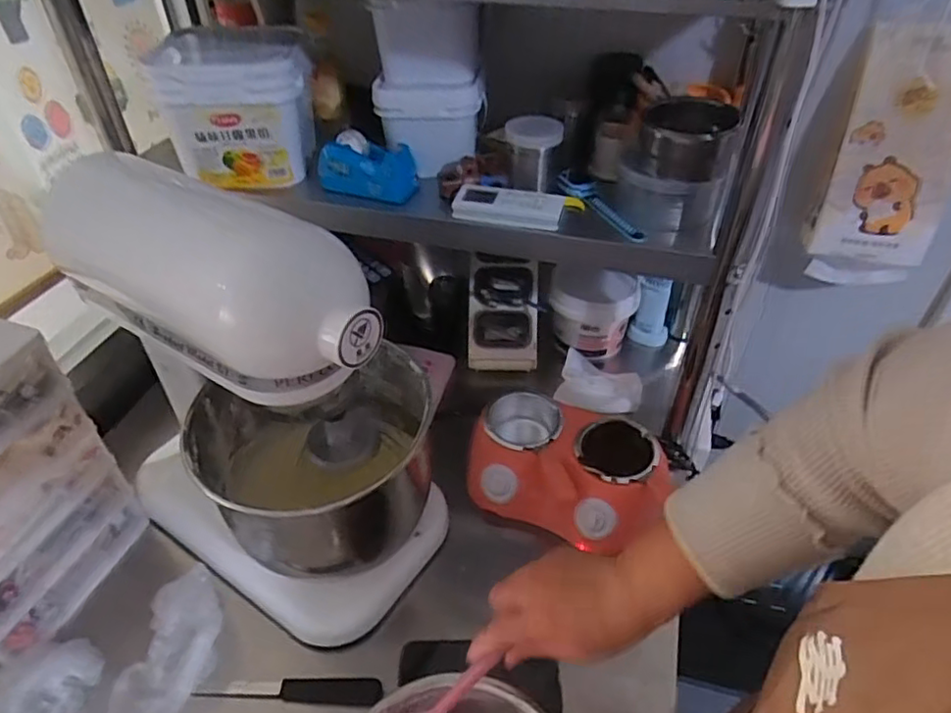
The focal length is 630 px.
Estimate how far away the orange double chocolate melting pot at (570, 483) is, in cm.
76.8
